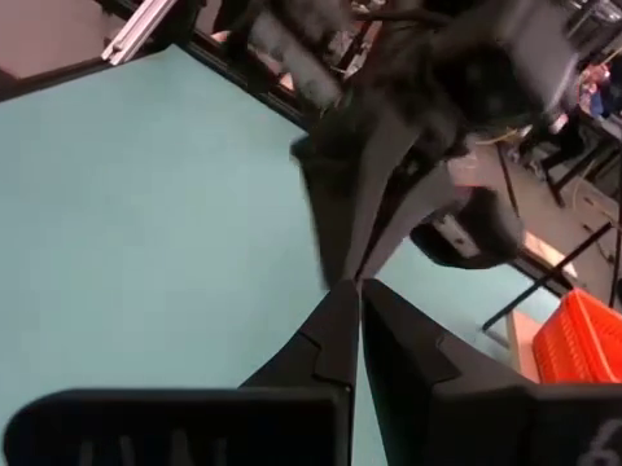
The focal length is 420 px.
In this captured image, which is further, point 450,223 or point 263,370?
point 450,223

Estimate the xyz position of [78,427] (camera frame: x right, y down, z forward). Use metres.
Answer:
(-0.020, 0.016, 0.036)

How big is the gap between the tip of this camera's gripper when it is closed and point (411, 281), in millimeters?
368

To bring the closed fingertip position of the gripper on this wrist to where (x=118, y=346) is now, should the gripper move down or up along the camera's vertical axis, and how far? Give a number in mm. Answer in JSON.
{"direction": "down", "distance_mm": 53}

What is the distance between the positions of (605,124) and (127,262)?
148.64 inches

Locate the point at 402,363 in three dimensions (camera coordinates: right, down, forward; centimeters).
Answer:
(1.5, 2.2, 7.1)

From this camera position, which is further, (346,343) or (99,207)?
(99,207)

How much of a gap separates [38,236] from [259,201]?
0.645 ft

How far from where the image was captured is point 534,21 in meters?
0.167

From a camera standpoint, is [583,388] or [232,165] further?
[232,165]

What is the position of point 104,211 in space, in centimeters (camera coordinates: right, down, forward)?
(-16.0, -1.7, 33.5)

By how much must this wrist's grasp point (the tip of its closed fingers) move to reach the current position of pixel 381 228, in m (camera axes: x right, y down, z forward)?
(0.014, -0.020, 0.064)

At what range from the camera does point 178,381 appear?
10.70 inches

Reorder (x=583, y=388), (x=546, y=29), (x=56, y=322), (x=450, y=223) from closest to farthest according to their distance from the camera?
(x=583, y=388), (x=546, y=29), (x=450, y=223), (x=56, y=322)

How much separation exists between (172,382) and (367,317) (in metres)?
0.219

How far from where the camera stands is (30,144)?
34.4cm

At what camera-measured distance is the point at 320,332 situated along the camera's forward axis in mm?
75

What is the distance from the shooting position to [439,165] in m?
0.191

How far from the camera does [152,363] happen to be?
27.2cm

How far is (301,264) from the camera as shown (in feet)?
1.315

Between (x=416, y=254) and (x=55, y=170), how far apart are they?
1.225ft

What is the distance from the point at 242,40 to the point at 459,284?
0.404 meters

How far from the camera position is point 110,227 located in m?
0.327

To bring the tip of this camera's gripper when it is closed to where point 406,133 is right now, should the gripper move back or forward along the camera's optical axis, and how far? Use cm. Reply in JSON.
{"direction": "forward", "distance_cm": 7.4}

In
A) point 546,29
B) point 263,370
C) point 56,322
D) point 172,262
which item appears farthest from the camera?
point 172,262

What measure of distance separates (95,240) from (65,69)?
219 mm

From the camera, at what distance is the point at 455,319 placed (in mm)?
456
